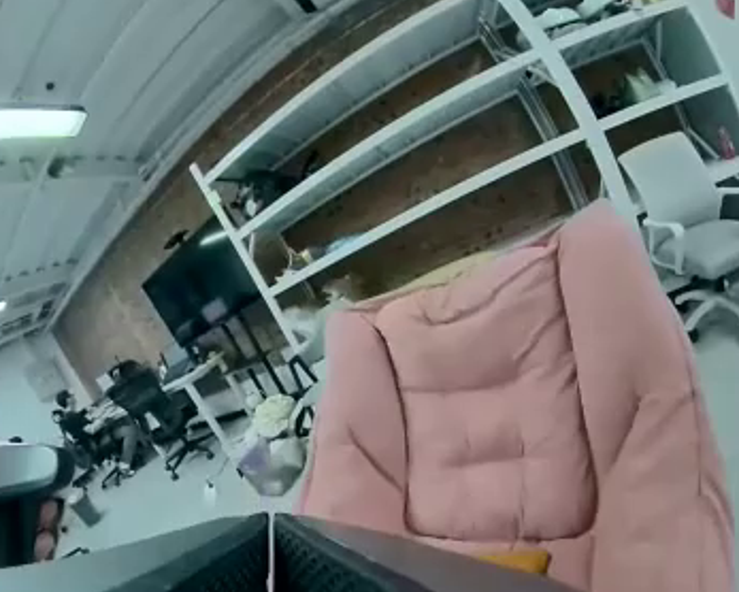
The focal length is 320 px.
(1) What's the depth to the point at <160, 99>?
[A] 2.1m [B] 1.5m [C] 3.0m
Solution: A
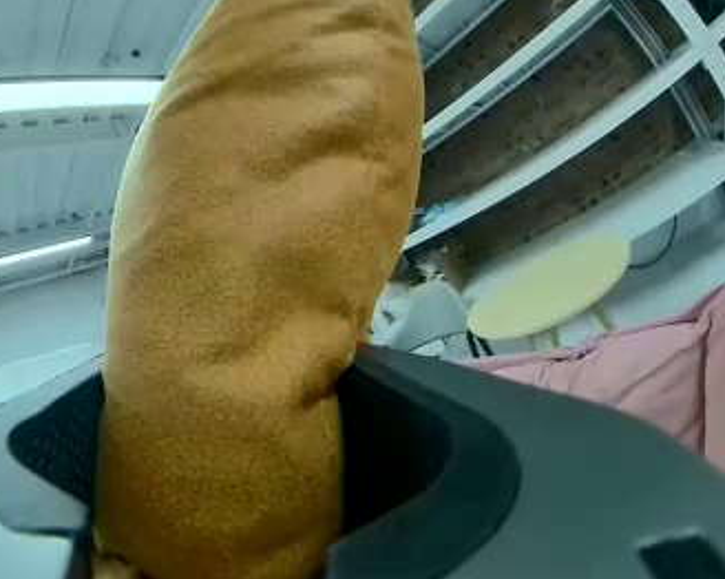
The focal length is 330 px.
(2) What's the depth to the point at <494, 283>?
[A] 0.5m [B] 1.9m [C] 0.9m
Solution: B
